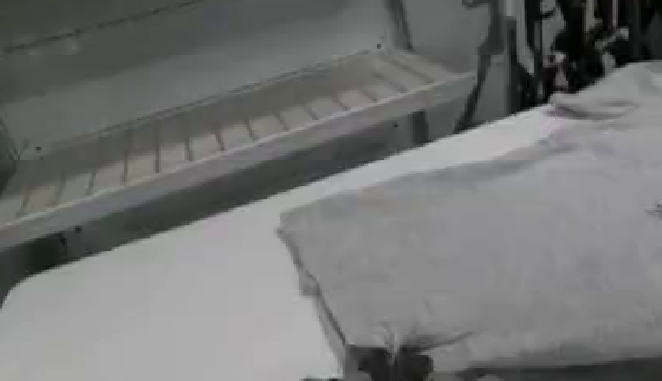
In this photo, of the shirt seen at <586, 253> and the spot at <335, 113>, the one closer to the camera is the shirt seen at <586, 253>.
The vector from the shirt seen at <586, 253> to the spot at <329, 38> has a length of 101.0 centimetres.
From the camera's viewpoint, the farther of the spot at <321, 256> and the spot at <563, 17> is the spot at <563, 17>.
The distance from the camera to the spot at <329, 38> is 128.4 centimetres.
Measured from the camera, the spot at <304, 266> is 44.1 centimetres away.
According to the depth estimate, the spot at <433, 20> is 115.7 centimetres from the camera.
